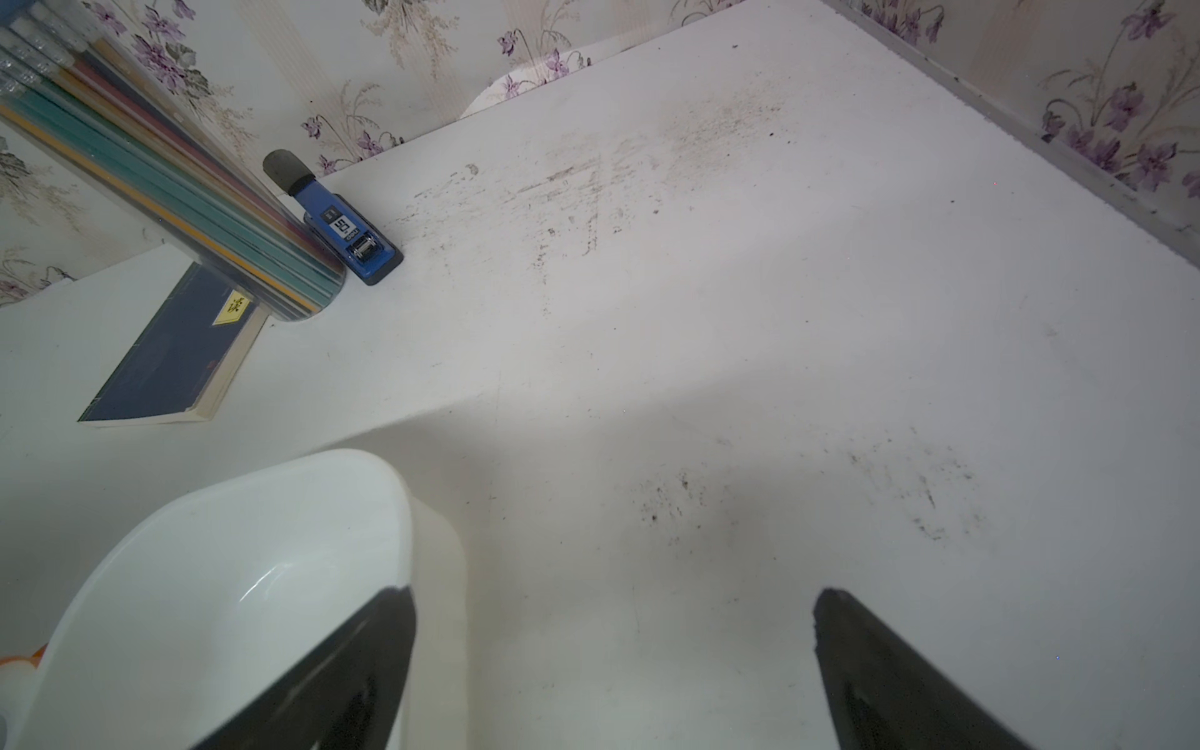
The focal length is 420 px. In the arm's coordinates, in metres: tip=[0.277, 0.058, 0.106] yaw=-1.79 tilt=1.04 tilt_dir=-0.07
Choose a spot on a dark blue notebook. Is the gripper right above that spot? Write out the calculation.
Dark blue notebook: at (172, 376)
Spot straight below the gripper: (662, 632)
Error right in the picture ~ -0.374 m
Error up in the picture ~ 0.161 m
Picture right, in the arm's axes = (cos(yaw), sin(yaw)) = (cos(-1.79), sin(-1.79)) = (-0.217, -0.976)
Picture up, in the arm's axes = (-sin(yaw), cos(yaw)) = (0.976, -0.217)
Move = error right * picture right + error up * picture up = -0.374 * (-0.217, -0.976) + 0.161 * (0.976, -0.217) = (0.238, 0.330) m
New position = tip + move = (0.277, 0.058) + (0.238, 0.330) = (0.515, 0.388) m
Distance to move = sqrt(0.238**2 + 0.330**2) = 0.407 m
Lined up (within 0.02 m)? 0.407 >= 0.02, so no
